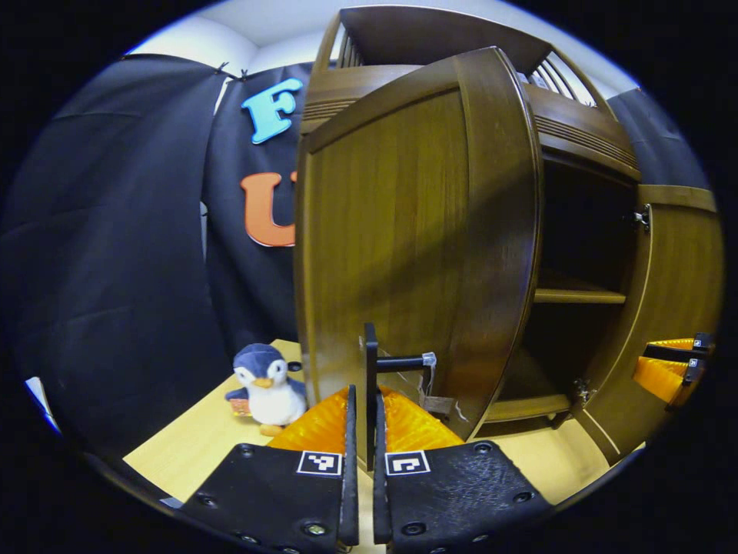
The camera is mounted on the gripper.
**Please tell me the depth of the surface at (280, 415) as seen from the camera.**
Approximately 14.9in.

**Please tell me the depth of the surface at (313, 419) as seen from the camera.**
Approximately 3.5in.

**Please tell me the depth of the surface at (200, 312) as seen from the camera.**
Approximately 28.9in.

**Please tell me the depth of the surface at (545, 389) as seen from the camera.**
Approximately 14.9in.

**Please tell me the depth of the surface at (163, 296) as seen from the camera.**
Approximately 23.3in.

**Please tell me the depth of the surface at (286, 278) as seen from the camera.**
Approximately 33.6in.

